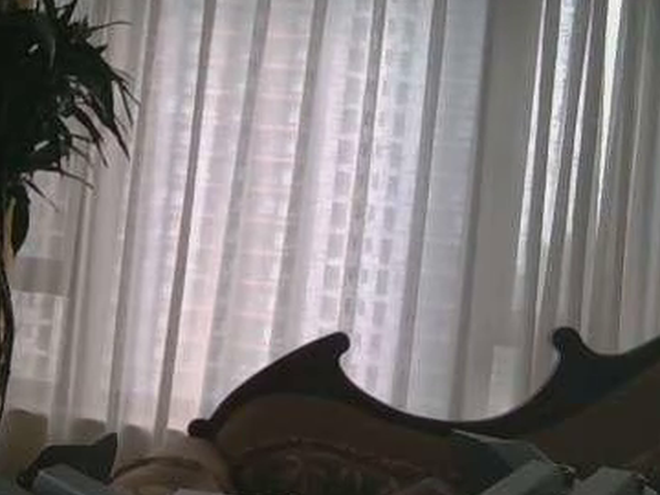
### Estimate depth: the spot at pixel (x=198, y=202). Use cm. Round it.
241

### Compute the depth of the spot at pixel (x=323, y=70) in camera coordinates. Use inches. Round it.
97

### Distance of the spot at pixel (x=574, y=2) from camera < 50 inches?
no

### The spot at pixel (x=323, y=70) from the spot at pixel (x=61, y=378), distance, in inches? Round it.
54

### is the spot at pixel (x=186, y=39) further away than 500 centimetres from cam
no

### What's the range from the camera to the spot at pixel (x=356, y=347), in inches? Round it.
93

